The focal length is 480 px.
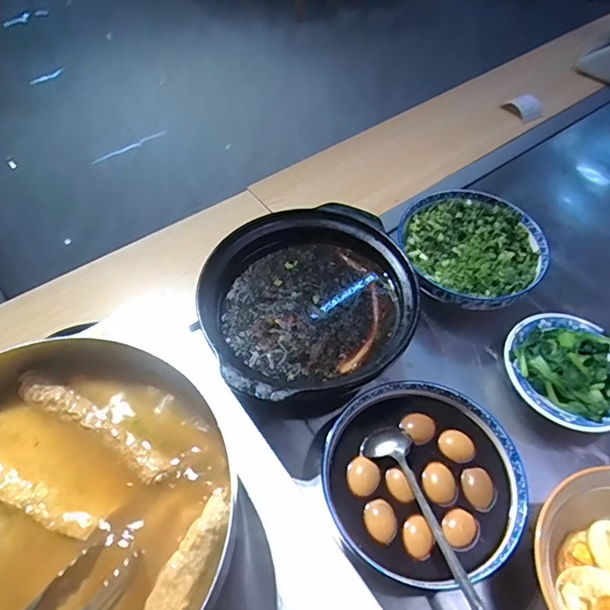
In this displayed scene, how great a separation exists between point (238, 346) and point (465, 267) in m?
0.36

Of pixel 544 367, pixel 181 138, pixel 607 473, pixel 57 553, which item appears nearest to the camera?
pixel 57 553

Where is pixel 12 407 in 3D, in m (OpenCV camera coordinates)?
(-0.270, 0.095, 0.445)

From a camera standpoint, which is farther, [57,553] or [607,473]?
[607,473]

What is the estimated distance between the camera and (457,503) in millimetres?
532

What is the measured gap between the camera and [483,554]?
527mm

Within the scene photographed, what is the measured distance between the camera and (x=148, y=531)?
388 millimetres

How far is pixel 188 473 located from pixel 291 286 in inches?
12.79

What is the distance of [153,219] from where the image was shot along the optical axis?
1.86 m

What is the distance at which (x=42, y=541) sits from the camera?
1.256 ft

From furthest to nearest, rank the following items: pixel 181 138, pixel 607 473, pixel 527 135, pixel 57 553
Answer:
pixel 181 138 → pixel 527 135 → pixel 607 473 → pixel 57 553

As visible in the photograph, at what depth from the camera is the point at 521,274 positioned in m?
0.70

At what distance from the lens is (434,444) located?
0.57m

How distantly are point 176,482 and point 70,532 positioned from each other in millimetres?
88

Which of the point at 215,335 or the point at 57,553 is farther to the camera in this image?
the point at 215,335

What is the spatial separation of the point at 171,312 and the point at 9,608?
0.42 metres

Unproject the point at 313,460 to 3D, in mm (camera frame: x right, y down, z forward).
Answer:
(11, 204, 635)

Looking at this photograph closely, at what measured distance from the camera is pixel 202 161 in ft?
6.94

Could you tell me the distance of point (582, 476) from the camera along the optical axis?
534mm

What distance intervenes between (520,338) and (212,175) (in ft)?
5.77

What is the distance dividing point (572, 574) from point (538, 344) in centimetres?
27.3

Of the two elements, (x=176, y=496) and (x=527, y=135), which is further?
(x=527, y=135)

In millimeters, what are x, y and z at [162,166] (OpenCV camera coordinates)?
(-594, -577, 2004)
